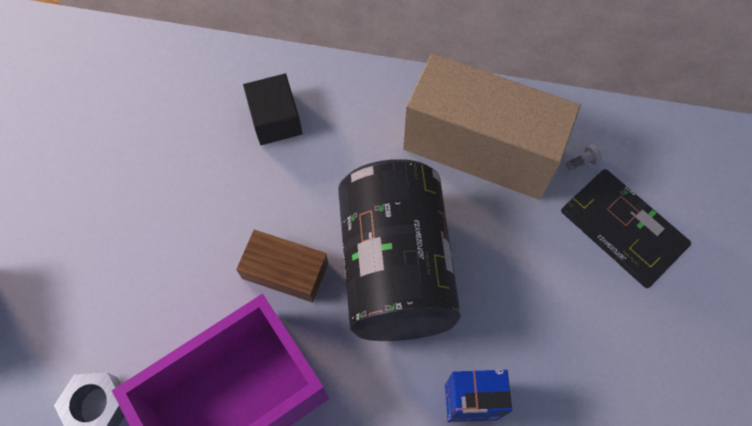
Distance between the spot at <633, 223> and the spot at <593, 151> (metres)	0.063
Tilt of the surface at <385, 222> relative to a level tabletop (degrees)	12
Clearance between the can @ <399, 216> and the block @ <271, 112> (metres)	0.071
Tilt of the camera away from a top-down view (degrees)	23
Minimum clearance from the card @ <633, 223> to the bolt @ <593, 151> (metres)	0.007
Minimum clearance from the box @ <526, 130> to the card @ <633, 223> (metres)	0.017
